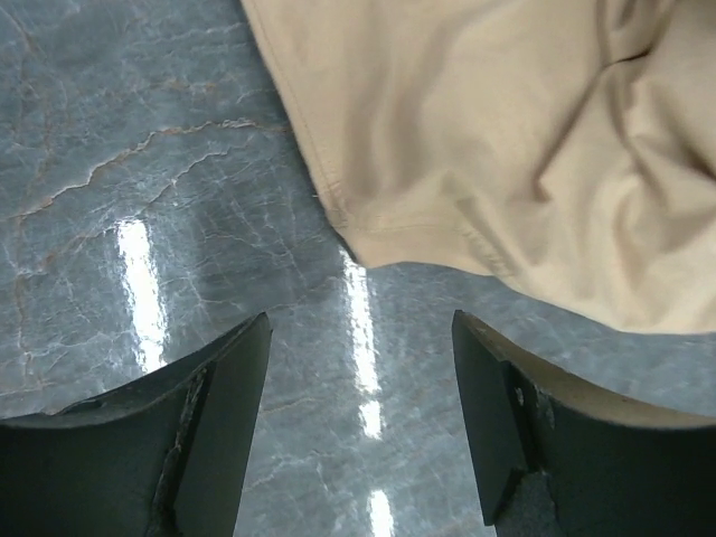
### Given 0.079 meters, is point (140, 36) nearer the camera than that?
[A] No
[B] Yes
[A]

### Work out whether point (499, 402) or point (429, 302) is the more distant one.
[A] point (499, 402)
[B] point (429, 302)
[B]

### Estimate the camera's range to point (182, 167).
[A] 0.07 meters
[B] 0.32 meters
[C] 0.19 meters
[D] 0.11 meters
[C]

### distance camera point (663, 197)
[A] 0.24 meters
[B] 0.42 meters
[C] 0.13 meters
[A]

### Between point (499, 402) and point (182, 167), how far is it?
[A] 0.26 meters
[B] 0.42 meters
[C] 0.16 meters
[C]

